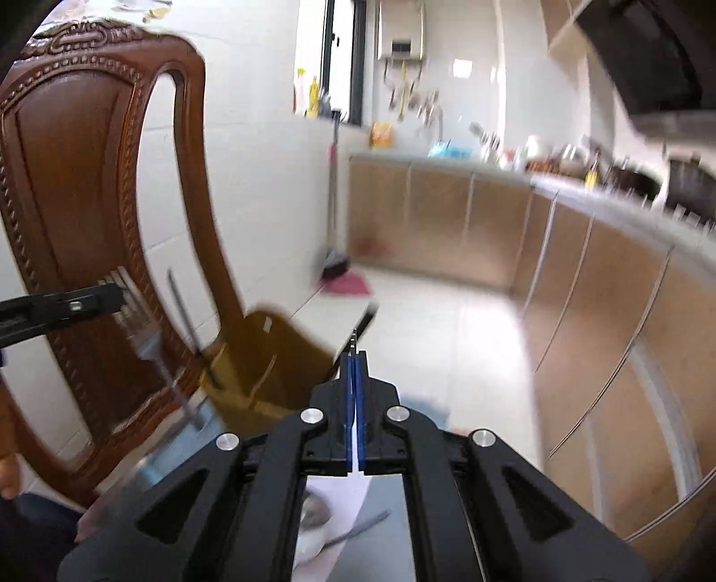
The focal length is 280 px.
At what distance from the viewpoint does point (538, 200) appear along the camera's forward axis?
3.869 ft

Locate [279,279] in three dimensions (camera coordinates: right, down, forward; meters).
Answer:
(-0.327, -0.050, 1.169)

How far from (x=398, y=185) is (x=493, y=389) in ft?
4.045

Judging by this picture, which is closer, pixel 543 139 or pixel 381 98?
pixel 543 139

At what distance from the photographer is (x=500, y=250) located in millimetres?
1509

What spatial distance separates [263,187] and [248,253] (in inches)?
9.81

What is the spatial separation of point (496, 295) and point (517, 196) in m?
0.627

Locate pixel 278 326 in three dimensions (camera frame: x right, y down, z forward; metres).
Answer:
(-0.076, 0.036, 0.266)

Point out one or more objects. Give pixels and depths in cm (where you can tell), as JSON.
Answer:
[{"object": "cluttered counter", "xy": [492, 215], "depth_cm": 143.5}, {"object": "silver fork", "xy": [146, 343]}, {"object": "carved wooden chair", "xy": [67, 179]}, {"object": "brown utensil holder", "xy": [269, 358], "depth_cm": 29.0}]

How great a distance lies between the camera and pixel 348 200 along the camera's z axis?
169.3 centimetres

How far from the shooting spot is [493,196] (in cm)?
138.5

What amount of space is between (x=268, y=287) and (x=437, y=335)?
2.580 feet

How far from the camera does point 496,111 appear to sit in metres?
1.470

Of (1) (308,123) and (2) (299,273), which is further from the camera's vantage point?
(2) (299,273)

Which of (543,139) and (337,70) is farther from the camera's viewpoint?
(337,70)

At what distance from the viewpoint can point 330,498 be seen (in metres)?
0.258

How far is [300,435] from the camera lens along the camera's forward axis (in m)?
0.071

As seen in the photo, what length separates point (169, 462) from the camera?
262 millimetres
